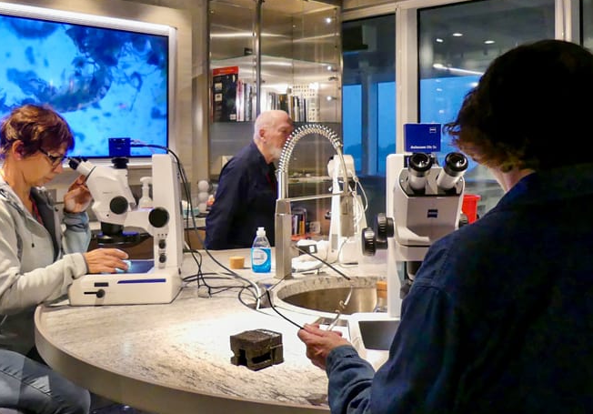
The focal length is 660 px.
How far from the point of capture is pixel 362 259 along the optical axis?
8.65ft

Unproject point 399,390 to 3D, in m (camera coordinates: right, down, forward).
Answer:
(0.14, 0.24, 0.89)

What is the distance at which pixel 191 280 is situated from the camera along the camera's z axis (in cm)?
238

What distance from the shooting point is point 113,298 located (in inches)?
79.8

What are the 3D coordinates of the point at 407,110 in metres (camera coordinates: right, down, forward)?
(0.89, -0.78, 5.33)

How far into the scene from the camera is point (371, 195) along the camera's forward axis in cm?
573

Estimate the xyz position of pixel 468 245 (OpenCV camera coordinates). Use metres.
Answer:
(0.22, 0.05, 0.87)

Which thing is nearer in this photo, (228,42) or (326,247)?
(326,247)

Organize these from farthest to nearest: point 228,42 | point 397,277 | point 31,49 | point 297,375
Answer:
point 228,42
point 31,49
point 397,277
point 297,375

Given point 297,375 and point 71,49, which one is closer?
point 297,375

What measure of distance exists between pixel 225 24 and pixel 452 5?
1.75m

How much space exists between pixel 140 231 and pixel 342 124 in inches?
135

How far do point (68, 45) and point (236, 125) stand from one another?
54.7 inches

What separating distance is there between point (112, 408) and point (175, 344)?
198 cm

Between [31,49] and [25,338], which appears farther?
[31,49]

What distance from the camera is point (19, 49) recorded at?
3964mm

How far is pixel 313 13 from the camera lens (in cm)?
535

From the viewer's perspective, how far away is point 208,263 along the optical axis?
273 centimetres

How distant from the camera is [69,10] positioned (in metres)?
4.20

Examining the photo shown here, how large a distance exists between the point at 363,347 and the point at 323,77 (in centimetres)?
412

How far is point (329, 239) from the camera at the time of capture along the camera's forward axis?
9.06ft

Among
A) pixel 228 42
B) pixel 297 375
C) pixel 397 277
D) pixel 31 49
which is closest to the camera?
pixel 297 375

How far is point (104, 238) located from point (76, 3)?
8.71 feet
